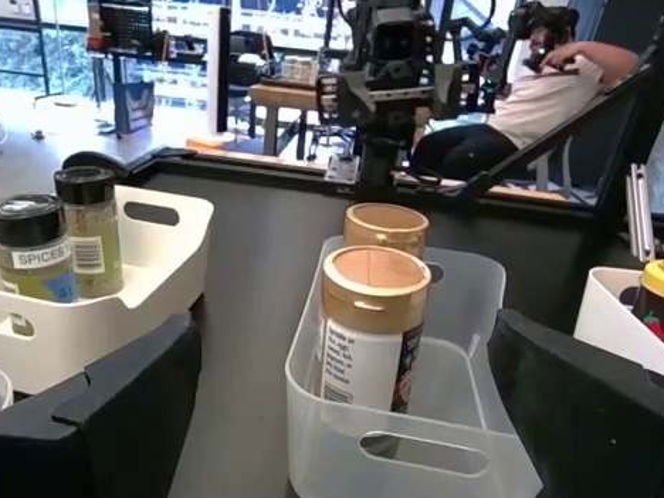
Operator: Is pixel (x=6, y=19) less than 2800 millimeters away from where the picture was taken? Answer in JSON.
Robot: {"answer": false}
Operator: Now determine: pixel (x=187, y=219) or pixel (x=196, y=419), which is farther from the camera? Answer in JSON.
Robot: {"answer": "pixel (x=187, y=219)"}
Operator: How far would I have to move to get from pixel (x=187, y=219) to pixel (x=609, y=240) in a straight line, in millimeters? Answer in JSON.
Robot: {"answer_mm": 570}
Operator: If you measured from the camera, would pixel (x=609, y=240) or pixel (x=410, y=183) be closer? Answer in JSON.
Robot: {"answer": "pixel (x=609, y=240)"}
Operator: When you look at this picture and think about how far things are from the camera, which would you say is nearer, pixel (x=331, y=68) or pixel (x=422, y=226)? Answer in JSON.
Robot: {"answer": "pixel (x=422, y=226)"}
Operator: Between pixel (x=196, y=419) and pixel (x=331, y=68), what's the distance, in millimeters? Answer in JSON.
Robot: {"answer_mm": 419}
